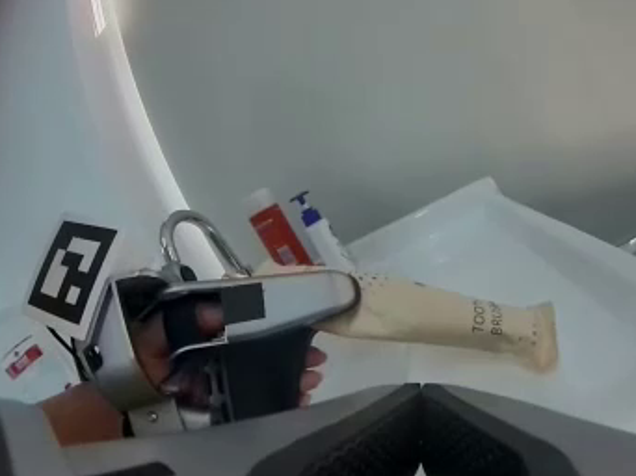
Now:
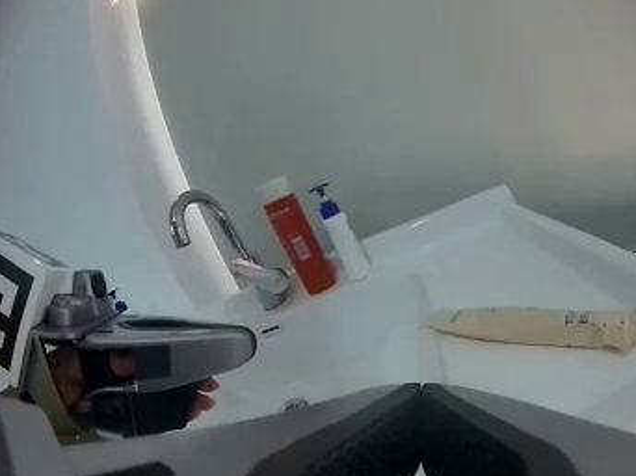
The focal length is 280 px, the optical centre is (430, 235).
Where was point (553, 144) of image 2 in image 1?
[542, 130]
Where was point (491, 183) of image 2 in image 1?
[477, 176]
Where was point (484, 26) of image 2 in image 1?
[459, 16]
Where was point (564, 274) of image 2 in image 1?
[540, 271]
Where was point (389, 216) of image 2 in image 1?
[379, 217]
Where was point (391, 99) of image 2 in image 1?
[371, 100]
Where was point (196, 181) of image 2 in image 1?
[190, 197]
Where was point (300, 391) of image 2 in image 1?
hidden
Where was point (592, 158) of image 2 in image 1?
[585, 142]
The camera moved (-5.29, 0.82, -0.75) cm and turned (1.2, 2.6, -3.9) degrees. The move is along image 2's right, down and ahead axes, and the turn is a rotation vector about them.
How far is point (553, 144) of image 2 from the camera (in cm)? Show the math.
Match in image 1: (542, 130)
Lens distortion: too large to triangulate
Depth by eye ≈ 66.7 cm
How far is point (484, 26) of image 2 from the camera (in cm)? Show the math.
Match in image 1: (459, 16)
Lens distortion: too large to triangulate
Depth by eye ≈ 57.8 cm
